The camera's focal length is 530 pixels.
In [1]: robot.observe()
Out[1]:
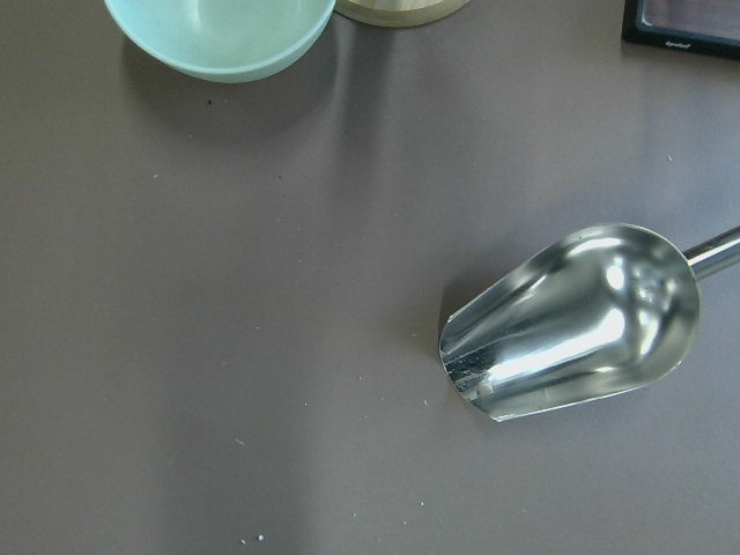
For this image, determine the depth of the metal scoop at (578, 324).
It's roughly 0.316 metres from the lens.
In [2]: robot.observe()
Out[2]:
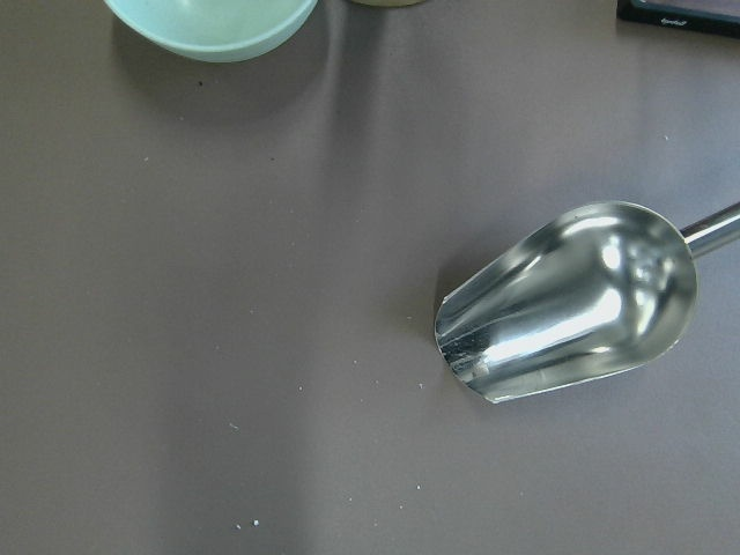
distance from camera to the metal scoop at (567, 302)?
About 0.313 metres.
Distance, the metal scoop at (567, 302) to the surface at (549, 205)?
Around 0.067 metres.
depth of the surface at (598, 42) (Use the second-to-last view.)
0.350 metres, roughly.
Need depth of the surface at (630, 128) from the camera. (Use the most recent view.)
The camera is 0.344 metres from the surface at (630, 128).
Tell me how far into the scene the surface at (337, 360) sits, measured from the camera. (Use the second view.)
Roughly 0.333 metres from the viewpoint.
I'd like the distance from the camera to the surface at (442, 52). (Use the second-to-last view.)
Somewhere near 0.347 metres.
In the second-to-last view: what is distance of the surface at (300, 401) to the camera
Close to 0.334 metres.
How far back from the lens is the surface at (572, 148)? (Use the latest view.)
0.343 metres, roughly.
